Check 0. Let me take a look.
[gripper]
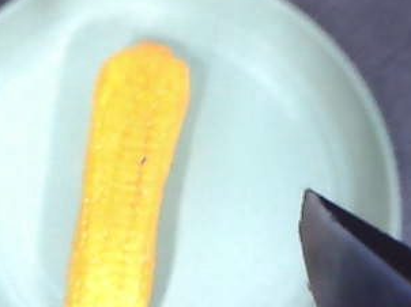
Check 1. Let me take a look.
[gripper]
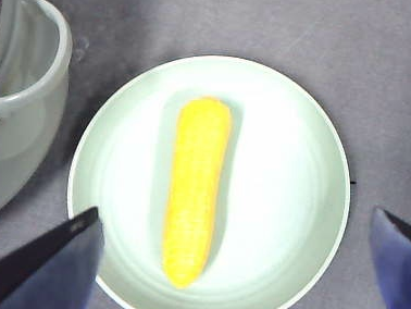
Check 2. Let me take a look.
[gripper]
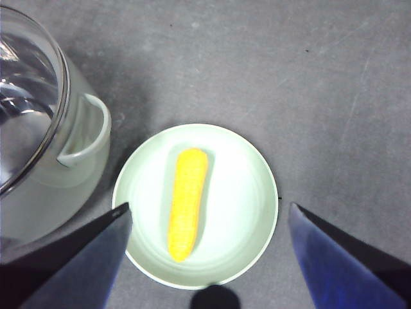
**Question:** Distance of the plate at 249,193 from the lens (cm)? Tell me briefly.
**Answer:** Somewhere near 37.8 centimeters.

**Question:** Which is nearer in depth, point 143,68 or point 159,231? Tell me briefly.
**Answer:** Point 159,231, by the look of it.

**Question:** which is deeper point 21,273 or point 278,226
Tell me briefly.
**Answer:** Point 278,226 is farther.

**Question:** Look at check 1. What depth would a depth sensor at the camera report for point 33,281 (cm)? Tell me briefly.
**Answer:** Maybe 9.6 centimeters.

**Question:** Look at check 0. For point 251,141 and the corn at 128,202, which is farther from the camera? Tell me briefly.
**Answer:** Farther: point 251,141

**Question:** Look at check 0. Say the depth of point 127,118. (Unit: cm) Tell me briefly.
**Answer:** 24.0 centimeters or so.

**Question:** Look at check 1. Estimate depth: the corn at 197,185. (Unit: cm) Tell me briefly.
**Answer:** 34.2 centimeters.

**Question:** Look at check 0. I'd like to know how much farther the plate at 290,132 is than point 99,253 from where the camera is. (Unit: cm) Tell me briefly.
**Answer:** About 4.6 centimeters.

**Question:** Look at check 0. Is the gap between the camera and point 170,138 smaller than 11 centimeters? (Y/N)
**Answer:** N

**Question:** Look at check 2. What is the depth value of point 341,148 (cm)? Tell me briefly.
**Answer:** 40.7 centimeters or so.

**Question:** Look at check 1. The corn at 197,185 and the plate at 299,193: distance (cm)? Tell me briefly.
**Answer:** It comes to 8.3 centimeters.

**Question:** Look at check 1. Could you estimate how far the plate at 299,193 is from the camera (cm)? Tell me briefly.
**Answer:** Depth: 37.2 centimeters.

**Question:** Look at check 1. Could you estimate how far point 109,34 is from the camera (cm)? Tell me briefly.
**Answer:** It's roughly 42.7 centimeters from the lens.

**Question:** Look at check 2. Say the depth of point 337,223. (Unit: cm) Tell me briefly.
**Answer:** Maybe 36.9 centimeters.

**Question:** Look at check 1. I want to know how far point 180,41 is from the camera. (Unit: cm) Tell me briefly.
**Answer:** The camera is 42.2 centimeters from point 180,41.

